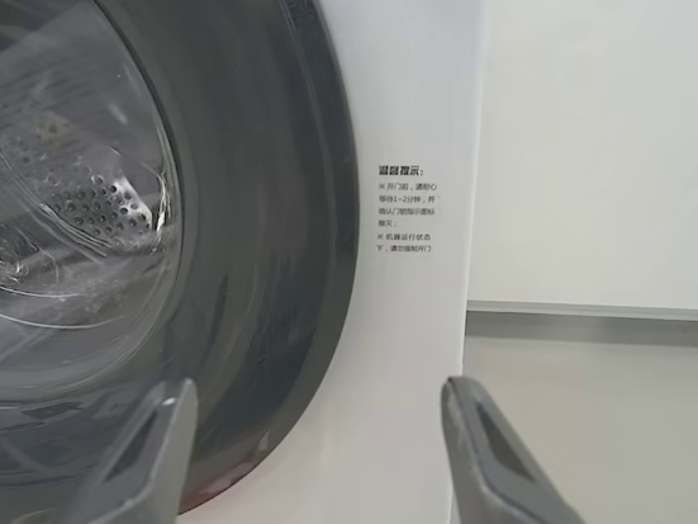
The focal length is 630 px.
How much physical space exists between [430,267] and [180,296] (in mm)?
150

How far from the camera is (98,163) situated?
385 millimetres

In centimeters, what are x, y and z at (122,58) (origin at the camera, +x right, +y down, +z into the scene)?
(-11.7, -10.2, 34.2)

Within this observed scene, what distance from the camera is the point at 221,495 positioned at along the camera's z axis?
1.383 ft

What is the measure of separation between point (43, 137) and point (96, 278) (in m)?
0.089

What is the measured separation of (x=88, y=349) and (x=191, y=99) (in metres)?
0.182

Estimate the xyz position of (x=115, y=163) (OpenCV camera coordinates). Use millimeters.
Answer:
(-138, -57, 383)

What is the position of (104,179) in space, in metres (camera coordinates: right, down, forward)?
(-0.148, -0.049, 0.389)

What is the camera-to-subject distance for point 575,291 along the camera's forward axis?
989mm

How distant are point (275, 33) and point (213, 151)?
68 mm

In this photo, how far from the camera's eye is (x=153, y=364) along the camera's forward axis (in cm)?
38.9

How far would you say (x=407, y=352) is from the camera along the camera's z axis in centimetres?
37.2

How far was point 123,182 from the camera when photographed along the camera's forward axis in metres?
0.388

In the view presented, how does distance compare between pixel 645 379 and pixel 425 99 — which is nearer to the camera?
pixel 425 99

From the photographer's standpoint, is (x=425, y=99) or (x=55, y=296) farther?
(x=55, y=296)

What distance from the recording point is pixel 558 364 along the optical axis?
1008mm

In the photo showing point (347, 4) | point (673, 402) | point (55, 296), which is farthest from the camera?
point (673, 402)

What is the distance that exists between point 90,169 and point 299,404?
0.616 ft

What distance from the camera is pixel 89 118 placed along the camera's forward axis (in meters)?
0.371

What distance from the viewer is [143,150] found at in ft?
1.223

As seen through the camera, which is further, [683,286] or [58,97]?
[683,286]

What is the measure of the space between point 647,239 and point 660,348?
214 mm

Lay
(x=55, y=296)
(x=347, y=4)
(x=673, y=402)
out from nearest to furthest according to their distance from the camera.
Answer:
(x=347, y=4)
(x=55, y=296)
(x=673, y=402)
